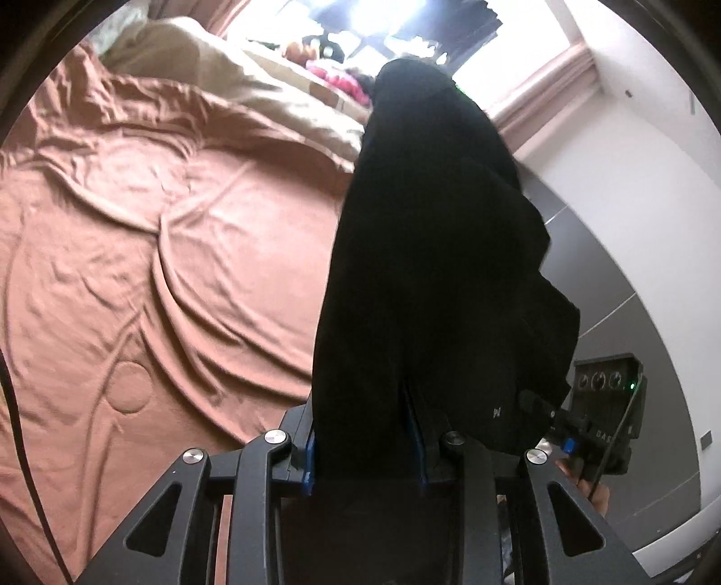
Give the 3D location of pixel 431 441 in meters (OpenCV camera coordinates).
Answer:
(0.022, 0.040, 0.078)

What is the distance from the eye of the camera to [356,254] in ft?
0.297

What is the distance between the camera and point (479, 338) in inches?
4.67

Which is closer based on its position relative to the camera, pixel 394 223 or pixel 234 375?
pixel 394 223

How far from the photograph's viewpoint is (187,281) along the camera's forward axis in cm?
27.5

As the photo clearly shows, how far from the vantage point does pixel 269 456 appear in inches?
2.74

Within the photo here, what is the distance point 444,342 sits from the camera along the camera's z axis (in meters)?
0.113

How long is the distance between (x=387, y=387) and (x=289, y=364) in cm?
24.3

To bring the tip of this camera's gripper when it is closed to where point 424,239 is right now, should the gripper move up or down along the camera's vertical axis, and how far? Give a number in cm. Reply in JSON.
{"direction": "up", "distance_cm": 6.2}

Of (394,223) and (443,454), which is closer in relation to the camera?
(443,454)

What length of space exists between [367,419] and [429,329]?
0.043 meters

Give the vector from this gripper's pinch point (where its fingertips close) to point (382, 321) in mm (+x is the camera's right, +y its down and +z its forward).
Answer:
(7, -32, -39)

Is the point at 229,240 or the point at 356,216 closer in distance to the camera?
the point at 356,216

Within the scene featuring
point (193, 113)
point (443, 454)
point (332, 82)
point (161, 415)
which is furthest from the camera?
point (332, 82)

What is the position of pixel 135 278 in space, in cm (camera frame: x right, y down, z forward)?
(-25.2, -3.8, 23.0)

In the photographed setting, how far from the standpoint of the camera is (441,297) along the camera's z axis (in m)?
0.107

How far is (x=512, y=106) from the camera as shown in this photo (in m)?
1.254

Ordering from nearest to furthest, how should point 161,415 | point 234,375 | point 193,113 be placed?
1. point 161,415
2. point 234,375
3. point 193,113

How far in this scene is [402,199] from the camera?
0.094 metres

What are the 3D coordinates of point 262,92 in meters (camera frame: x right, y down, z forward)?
(-0.342, -0.761, 0.682)

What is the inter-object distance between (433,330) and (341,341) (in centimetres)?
4.1

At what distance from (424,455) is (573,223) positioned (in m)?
1.893

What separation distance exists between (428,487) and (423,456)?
0.036ft

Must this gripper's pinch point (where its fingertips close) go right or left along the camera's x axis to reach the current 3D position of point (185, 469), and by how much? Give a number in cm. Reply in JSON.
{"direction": "left", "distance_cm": 5.0}

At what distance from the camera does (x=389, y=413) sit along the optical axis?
9.0cm

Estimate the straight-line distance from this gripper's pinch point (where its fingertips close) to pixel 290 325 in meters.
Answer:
0.233

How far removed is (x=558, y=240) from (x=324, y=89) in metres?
1.636
